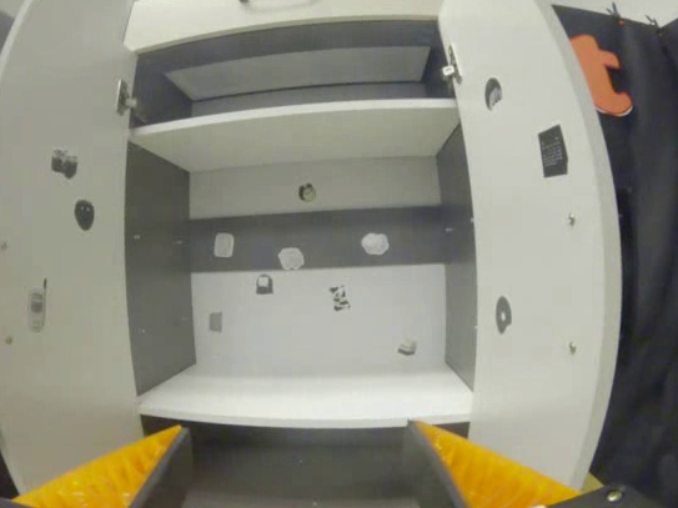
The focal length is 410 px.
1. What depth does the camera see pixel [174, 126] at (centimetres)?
46.5 centimetres.
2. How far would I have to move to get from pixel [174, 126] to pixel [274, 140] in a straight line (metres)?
0.148 metres.
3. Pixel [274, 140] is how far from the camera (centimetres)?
55.2 centimetres.
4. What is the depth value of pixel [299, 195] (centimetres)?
66.2 centimetres.
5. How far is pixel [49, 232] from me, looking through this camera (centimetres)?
31.2 centimetres.
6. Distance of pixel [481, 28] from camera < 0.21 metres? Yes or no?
No.
